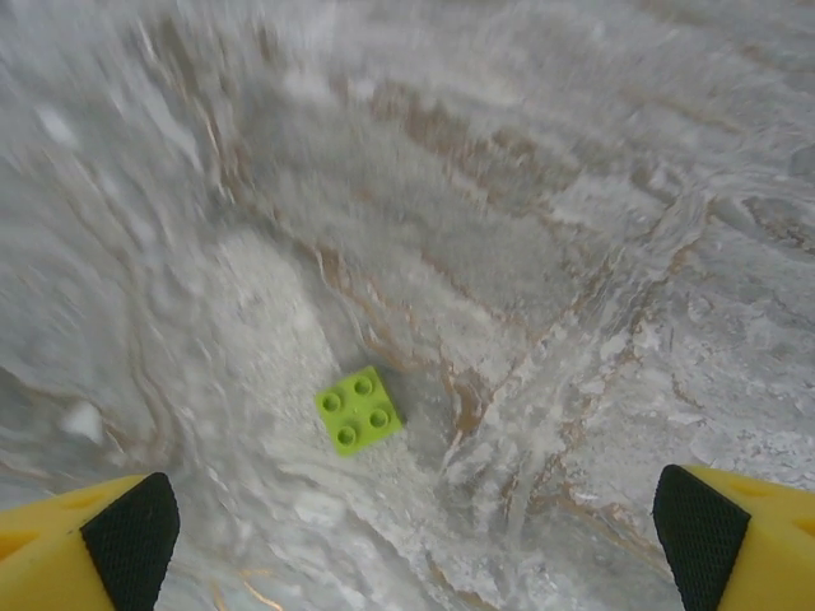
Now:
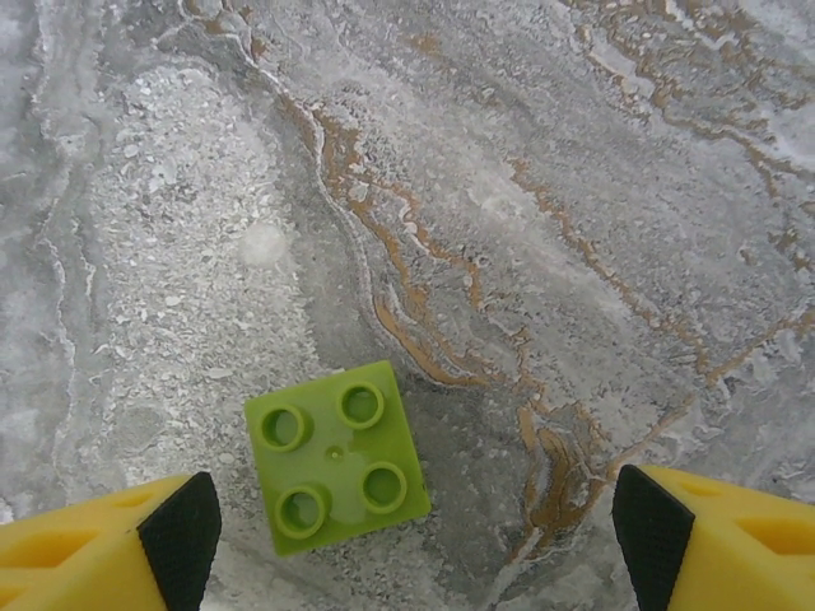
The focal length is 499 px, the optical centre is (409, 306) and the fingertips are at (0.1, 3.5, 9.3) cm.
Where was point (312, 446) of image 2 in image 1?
[345, 409]
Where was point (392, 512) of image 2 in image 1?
[383, 429]
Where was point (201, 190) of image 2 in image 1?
[266, 297]
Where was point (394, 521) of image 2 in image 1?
[386, 434]
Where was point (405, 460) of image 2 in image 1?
[386, 407]
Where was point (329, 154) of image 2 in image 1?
[326, 266]
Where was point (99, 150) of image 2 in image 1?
[211, 287]
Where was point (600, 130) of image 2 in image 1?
[462, 223]
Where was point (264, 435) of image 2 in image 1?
[324, 408]
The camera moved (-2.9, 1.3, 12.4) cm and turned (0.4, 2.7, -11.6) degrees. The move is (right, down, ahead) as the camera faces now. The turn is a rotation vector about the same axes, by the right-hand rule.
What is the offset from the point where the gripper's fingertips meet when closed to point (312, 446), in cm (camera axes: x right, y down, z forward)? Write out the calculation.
Same point in image 1: (345, 409)
Lens distortion: small
With the camera's turn undone = (345, 409) rotated by (-0.4, -2.7, 11.6) degrees = (301, 396)
Parallax in y = 396 - 446 = -50 px
Pixels from centre = 396 - 306 = 90 px
Depth = (focal length · move down - pixels from centre · move ahead) / parallax = (499 · 1.3 - 90 · 12.4) / (-50) = (648.7 - 1116) / (-50) = -467.3 / (-50) = 9.3 cm
Right of the camera = (x - centre x) · depth / focal length = (312 - 409) · 9.3 / 499 = -1.8 cm
Down from the camera = (y - centre y) · depth / focal length = (446 - 306) · 9.3 / 499 = 2.6 cm
From the fingertips = (right, down, depth) - fingertips = (-1.8, 2.6, 9.3) - (0.1, 3.5, 9.3) = (-1.9, -0.9, 0.0) cm
Would the fingertips close on that exact spot? yes
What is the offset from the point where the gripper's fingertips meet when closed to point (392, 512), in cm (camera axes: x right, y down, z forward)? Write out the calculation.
Same point in image 1: (383, 429)
Lens distortion: small
With the camera's turn undone = (383, 429) rotated by (-0.4, -2.7, 11.6) degrees = (335, 423)
Parallax in y = 423 - 512 = -89 px
Pixels from centre = 423 - 306 = 117 px
Depth = (focal length · move down - pixels from centre · move ahead) / parallax = (499 · 1.3 - 117 · 12.4) / (-89) = (648.7 - 1450.8) / (-89) = -802.1 / (-89) = 9.0 cm
Right of the camera = (x - centre x) · depth / focal length = (392 - 409) · 9.0 / 499 = -0.3 cm
Down from the camera = (y - centre y) · depth / focal length = (512 - 306) · 9.0 / 499 = 3.7 cm
From the fingertips = (right, down, depth) - fingertips = (-0.3, 3.7, 9.0) - (0.1, 3.5, 9.3) = (-0.4, 0.2, -0.3) cm
Would the fingertips close on that exact spot? yes
